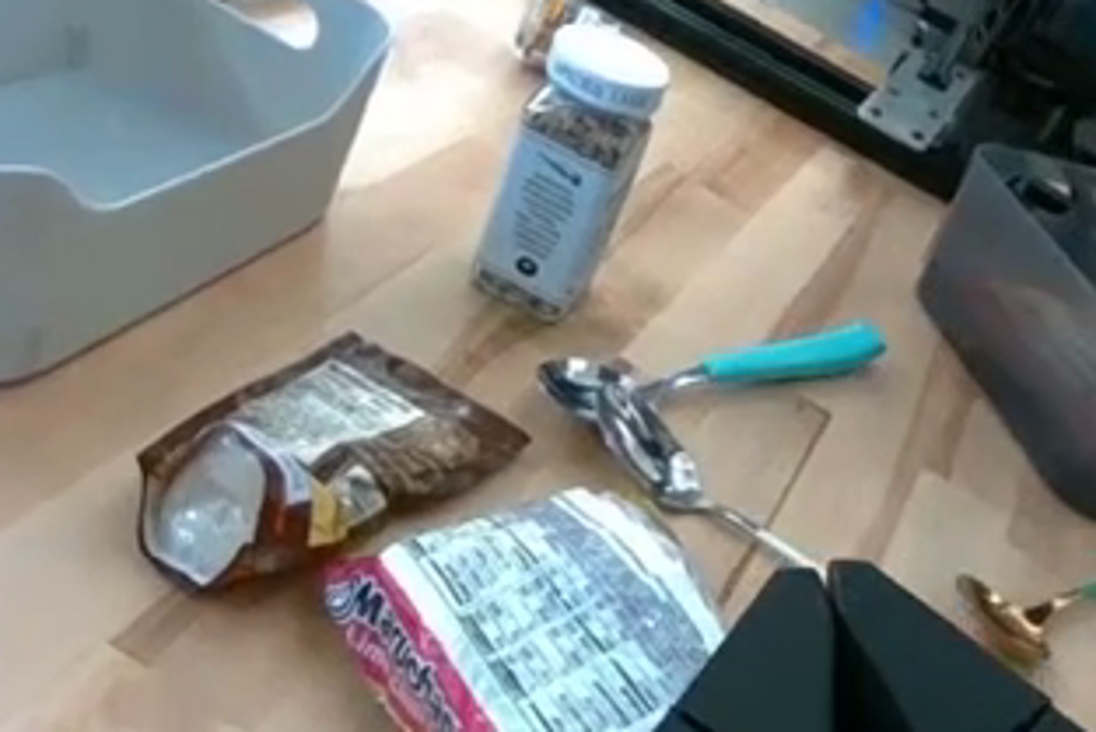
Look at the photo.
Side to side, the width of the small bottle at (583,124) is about 4.5cm.
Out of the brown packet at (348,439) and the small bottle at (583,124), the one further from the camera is the small bottle.
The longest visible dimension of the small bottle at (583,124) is 11.3cm.
